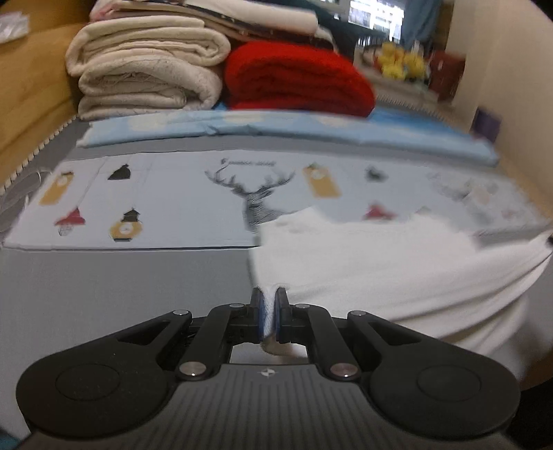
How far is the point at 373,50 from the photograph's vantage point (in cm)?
144.9

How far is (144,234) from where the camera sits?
1.268 ft

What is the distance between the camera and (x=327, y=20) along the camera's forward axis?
0.753 m

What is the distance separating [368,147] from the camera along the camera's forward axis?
2.435 ft

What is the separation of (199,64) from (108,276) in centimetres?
72.2

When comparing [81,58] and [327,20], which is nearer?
[81,58]

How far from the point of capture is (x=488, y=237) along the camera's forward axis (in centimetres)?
48.8

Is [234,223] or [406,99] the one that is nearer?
[234,223]

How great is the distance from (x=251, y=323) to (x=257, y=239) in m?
0.309

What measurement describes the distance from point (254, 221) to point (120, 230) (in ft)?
0.770

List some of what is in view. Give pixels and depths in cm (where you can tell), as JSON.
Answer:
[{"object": "small white garment", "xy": [380, 262]}, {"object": "red blanket", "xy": [297, 80], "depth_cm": 74.9}]

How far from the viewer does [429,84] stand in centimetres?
130.2

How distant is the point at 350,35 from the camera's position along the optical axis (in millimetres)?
791

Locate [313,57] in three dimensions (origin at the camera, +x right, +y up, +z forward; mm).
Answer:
(146, 579, 703)

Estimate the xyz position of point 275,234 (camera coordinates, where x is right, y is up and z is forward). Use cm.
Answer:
(0.9, -0.4, 40.2)

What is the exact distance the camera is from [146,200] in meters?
0.445

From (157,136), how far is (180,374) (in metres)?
0.709

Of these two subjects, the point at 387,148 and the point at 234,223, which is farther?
the point at 387,148
